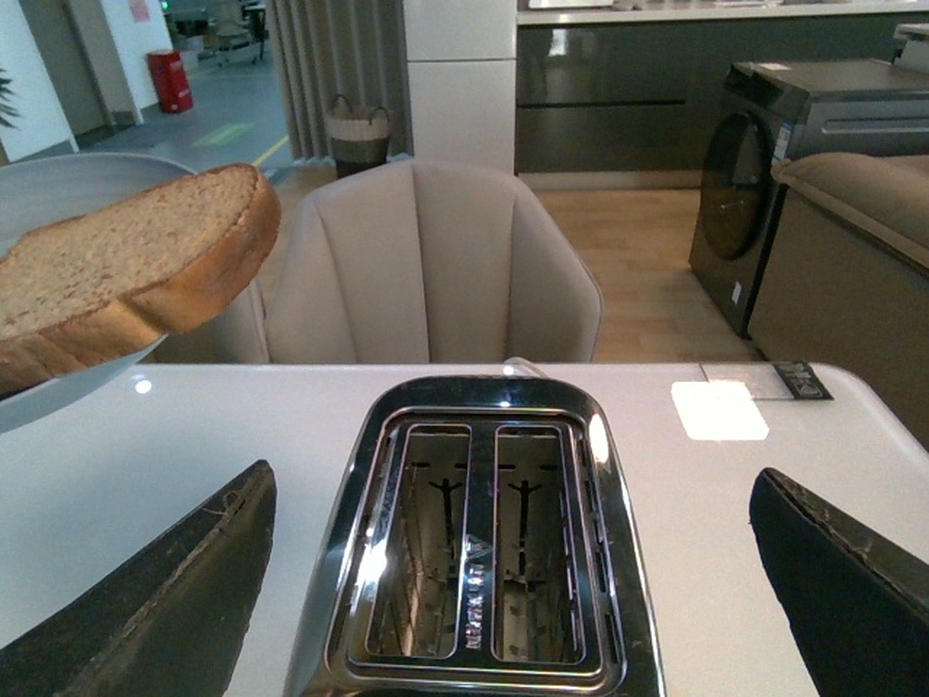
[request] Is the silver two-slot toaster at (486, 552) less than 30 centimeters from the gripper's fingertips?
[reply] yes
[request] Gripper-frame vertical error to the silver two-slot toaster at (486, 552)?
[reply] down 14.0 centimeters
